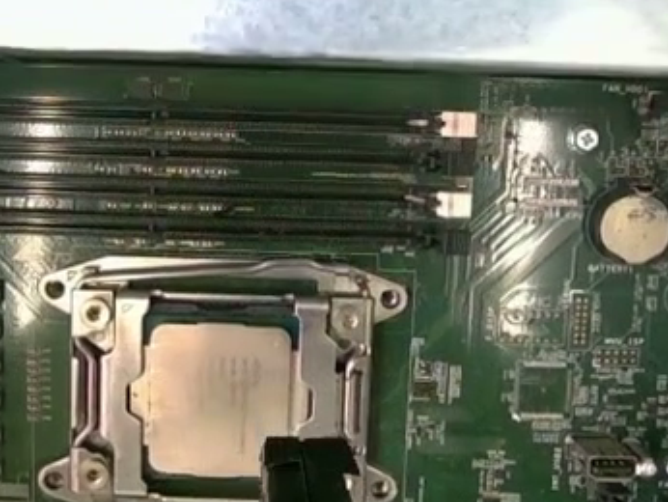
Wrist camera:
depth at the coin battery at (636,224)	0.222 meters
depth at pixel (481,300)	0.227 meters
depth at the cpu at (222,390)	0.214 meters
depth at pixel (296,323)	0.216 meters
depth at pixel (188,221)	0.212 meters
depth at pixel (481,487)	0.237 meters
